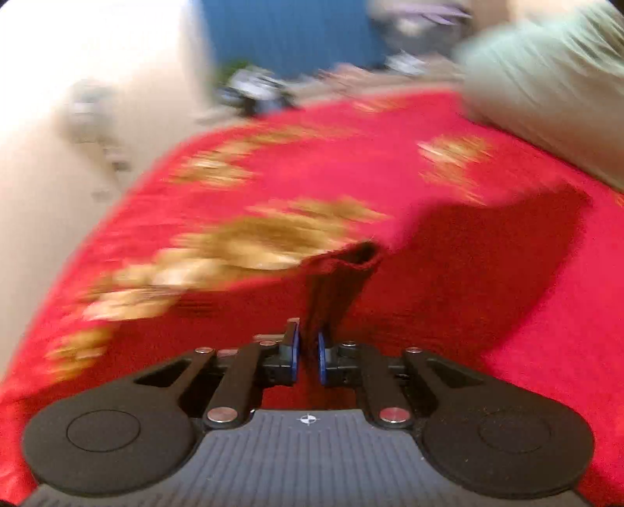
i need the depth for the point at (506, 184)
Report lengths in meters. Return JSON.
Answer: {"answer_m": 0.416}
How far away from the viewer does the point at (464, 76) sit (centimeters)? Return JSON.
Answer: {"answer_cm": 63.4}
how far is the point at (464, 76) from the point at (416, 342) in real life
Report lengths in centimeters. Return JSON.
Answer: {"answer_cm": 81.5}
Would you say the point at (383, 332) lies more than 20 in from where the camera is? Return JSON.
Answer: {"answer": false}
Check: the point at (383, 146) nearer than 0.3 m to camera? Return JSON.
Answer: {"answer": false}
